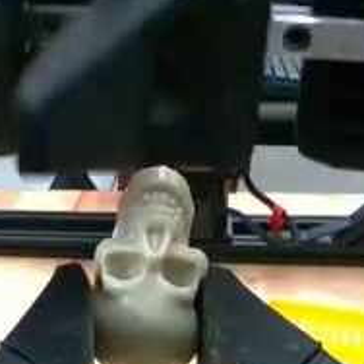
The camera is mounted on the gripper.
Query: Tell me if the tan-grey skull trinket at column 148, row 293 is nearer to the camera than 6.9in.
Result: Yes.
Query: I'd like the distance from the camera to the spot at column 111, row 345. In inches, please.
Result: About 3.0in.
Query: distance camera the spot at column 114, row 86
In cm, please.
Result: About 10.3cm.
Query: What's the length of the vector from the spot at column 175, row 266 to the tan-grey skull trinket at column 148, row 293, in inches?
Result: About 0.3in.
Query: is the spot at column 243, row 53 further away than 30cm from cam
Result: No.
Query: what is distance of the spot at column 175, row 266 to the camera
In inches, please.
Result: About 4.0in.
